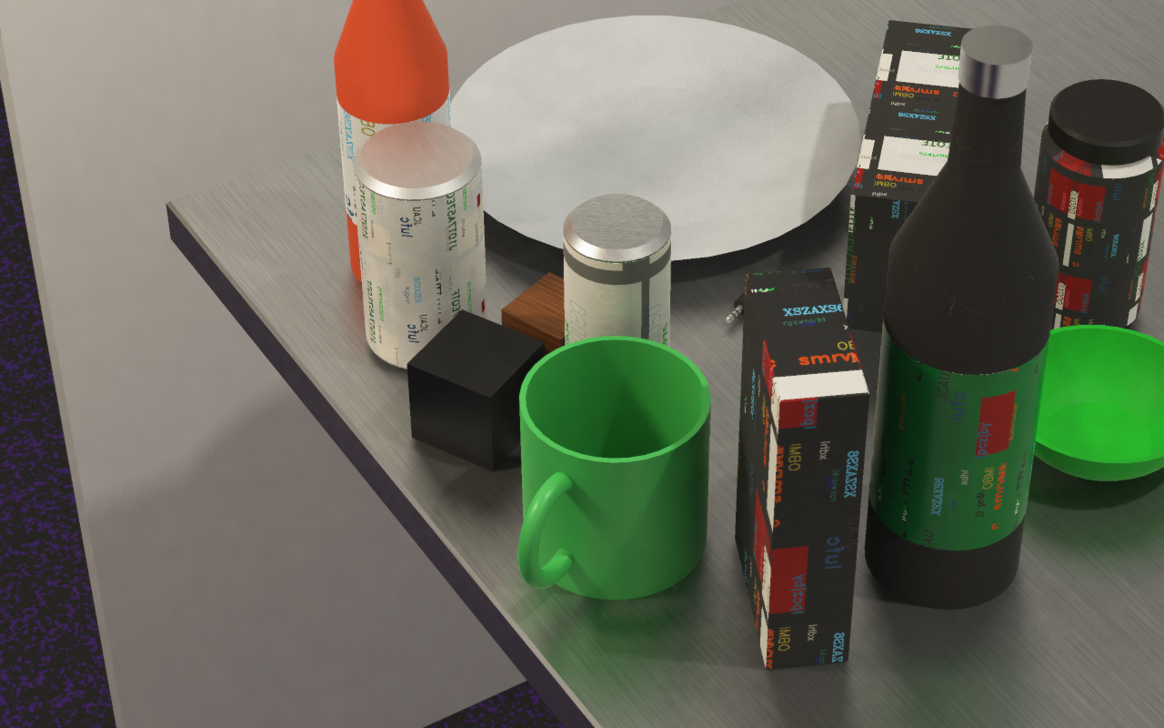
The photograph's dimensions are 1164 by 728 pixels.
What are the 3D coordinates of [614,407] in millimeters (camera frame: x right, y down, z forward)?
(16, 22, 1353)

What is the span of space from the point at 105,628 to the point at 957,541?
0.963 metres

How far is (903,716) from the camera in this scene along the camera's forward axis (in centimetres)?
125.7

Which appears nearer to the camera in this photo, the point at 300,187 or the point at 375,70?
the point at 375,70

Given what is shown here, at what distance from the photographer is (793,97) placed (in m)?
1.613

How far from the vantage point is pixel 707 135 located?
1600 mm

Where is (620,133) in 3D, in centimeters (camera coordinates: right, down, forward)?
(2.3, -13.6, 160.2)

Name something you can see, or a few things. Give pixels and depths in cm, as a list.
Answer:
- mug (618, 500): 127.3 cm
- bowl (1102, 403): 141.6 cm

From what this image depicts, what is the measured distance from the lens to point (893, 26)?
152.9 centimetres

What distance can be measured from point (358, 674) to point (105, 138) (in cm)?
62.4

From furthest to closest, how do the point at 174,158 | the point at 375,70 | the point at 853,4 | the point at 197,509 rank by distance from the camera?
the point at 197,509 > the point at 174,158 > the point at 853,4 > the point at 375,70

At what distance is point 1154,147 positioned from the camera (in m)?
1.389

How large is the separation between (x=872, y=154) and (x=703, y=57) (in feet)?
0.776

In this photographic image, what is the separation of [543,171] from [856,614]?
38.7cm

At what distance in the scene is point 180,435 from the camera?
199.4 centimetres

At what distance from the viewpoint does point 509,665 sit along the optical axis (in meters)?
2.358

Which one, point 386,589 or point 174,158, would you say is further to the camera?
point 386,589

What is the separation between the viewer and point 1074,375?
1419 mm
